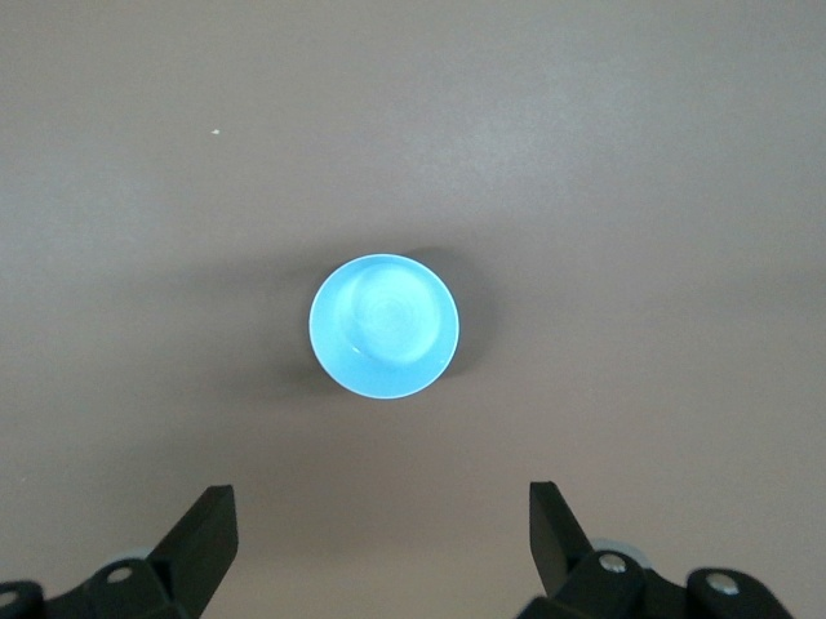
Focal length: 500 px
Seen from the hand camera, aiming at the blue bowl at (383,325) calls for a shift up.
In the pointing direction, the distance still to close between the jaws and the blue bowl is 28.8 centimeters.
